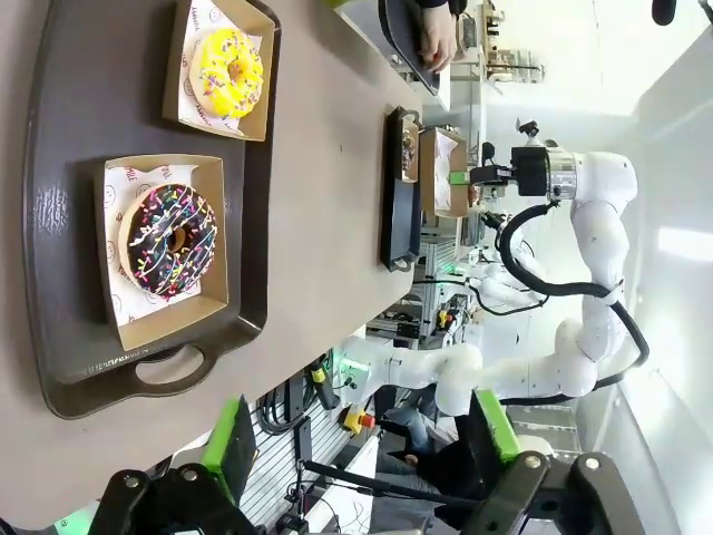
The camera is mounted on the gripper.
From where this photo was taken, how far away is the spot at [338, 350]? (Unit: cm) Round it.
around 112 cm
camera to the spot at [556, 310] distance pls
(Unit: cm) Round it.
around 399 cm
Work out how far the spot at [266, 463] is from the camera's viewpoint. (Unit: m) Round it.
around 0.81 m
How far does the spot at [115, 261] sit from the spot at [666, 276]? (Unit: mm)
around 3810 mm
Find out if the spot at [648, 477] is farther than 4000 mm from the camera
no
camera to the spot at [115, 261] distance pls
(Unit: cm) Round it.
around 28 cm
